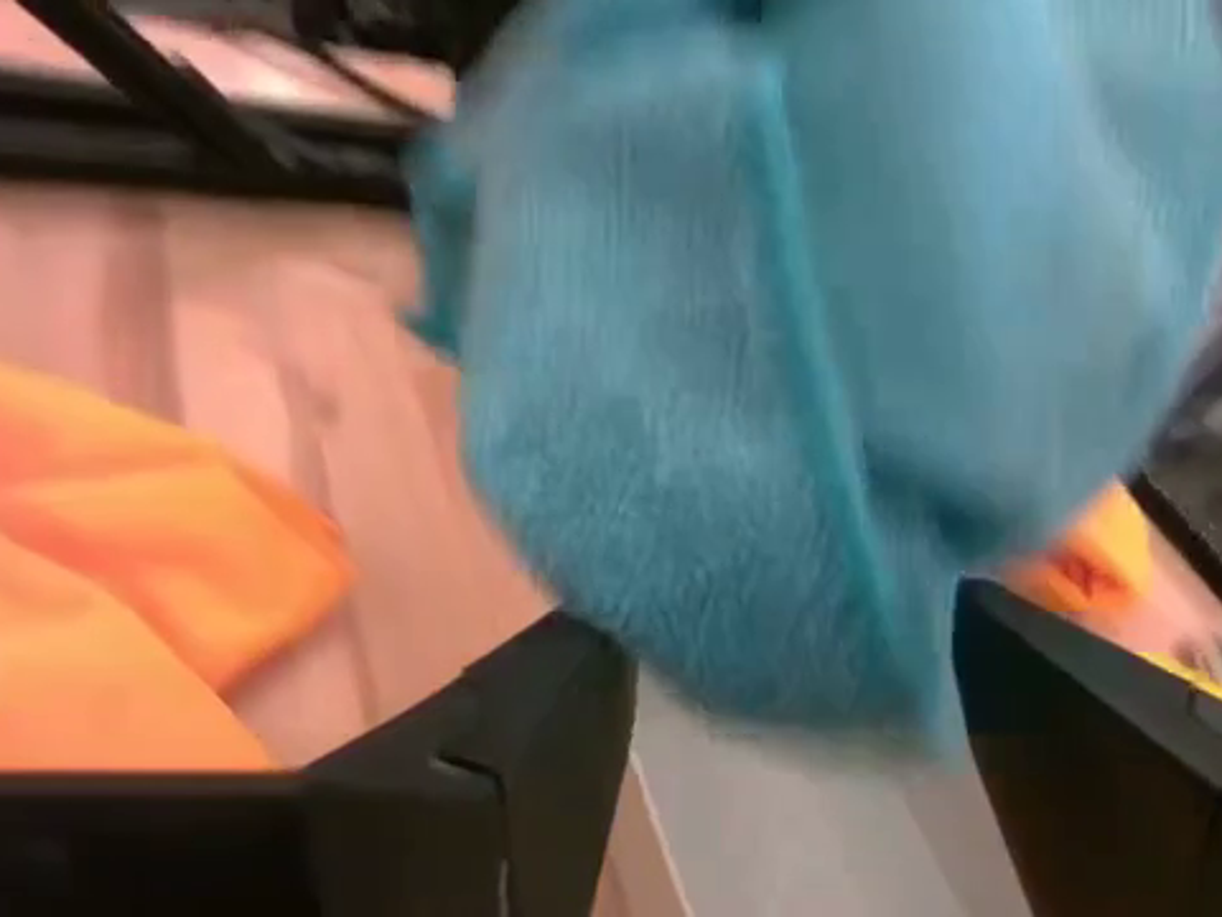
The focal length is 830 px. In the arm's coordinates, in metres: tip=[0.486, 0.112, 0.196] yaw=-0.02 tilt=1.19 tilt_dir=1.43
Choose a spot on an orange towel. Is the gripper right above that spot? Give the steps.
Orange towel: pixel (123, 564)
Spot straight below the gripper: (807, 604)
Gap right in the picture ≈ -0.162 m
Gap up in the picture ≈ 0.102 m
Picture right, in the arm's axes = (cos(yaw), sin(yaw)) = (cos(-0.02), sin(-0.02)) = (1.000, -0.020)
Picture up, in the arm's axes = (-sin(yaw), cos(yaw)) = (0.020, 1.000)
Move = gap right × picture right + gap up × picture up = -0.162 × (1.000, -0.020) + 0.102 × (0.020, 1.000) = (-0.160, 0.105) m
Target = tip + move = (0.486, 0.112) + (-0.160, 0.105) = (0.326, 0.217) m
Distance to move = √((-0.160)² + 0.105²) = 0.191 m
Lined up (within 0.02 m)? 0.191 ≥ 0.02, so no
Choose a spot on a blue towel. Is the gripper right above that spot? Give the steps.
Blue towel: pixel (818, 227)
Spot straight below the gripper: (807, 604)
Gap right in the picture ≈ -0.014 m
Gap up in the picture ≈ 0.014 m
Picture right, in the arm's axes = (cos(yaw), sin(yaw)) = (cos(-0.02), sin(-0.02)) = (1.000, -0.020)
Picture up, in the arm's axes = (-sin(yaw), cos(yaw)) = (0.020, 1.000)
Move = gap right × picture right + gap up × picture up = -0.014 × (1.000, -0.020) + 0.014 × (0.020, 1.000) = (-0.014, 0.014) m
Target = tip + move = (0.486, 0.112) + (-0.014, 0.014) = (0.472, 0.126) m
Distance to move = √((-0.014)² + 0.014²) = 0.01980 m
Lined up (within 0.02 m)? 0.01980 < 0.02, so yes
